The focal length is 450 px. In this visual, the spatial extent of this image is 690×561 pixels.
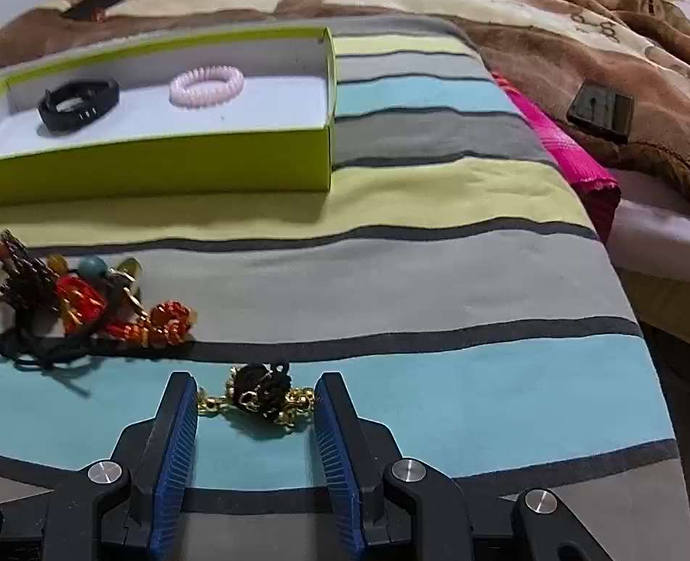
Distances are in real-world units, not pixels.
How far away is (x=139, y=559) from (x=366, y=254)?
0.135m

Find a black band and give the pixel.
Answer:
(78, 105)

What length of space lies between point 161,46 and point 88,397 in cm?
26.3

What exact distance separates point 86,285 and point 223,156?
0.080 m

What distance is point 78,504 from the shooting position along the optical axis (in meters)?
0.060

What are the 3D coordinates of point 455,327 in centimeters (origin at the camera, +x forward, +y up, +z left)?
(15.2, -1.6, -3.9)

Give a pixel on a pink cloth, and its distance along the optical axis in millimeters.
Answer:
(565, 143), 379 millimeters

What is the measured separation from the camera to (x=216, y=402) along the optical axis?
0.430 ft

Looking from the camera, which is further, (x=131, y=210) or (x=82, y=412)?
(x=131, y=210)

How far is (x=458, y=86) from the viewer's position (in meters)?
0.275

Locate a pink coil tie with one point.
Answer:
[206,86]

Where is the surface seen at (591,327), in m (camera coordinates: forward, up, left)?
(0.152, -0.017, -0.095)

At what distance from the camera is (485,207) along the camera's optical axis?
0.192 meters

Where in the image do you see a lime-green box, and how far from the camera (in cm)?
(125, 176), 18.8 cm

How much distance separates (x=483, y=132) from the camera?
0.235 meters

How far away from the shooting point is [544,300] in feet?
0.524

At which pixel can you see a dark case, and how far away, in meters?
(601, 110), 0.440 meters

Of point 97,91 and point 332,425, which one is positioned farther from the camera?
point 97,91

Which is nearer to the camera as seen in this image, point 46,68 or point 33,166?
point 33,166

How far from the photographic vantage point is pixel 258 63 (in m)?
0.286

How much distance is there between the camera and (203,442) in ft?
0.402

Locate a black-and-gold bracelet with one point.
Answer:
[259, 394]

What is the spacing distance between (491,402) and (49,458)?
0.142m
